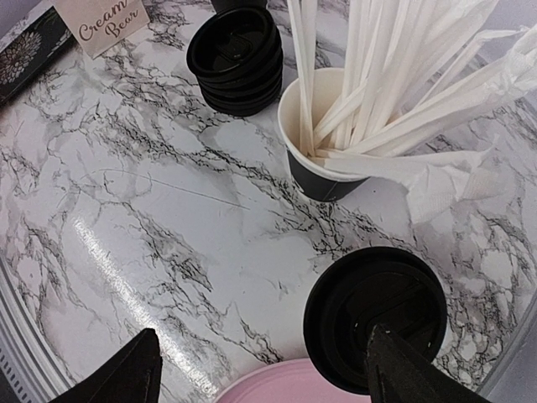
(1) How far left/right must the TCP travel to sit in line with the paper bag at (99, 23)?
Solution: 23.0 centimetres left to line up with the paper bag at (99, 23).
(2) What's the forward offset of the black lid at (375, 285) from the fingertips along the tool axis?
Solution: Around 4.6 centimetres to go.
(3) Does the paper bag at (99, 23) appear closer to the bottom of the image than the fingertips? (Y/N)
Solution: N.
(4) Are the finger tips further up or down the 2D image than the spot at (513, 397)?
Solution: The finger tips are further up in the 2D image.
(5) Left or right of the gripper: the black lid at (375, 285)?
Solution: Right for the black lid at (375, 285).
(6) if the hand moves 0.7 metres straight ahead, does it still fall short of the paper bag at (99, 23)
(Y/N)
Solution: N
